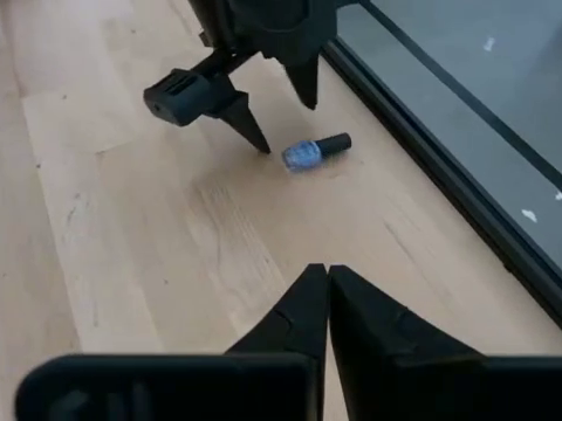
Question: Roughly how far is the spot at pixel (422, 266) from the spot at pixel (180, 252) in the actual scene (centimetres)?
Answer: 18.3 cm

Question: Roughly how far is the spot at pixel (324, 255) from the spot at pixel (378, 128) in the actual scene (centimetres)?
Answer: 14.8 cm

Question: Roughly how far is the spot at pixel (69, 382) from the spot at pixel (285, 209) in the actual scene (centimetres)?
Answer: 27.4 cm

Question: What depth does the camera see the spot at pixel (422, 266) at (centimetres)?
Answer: 28.6 cm

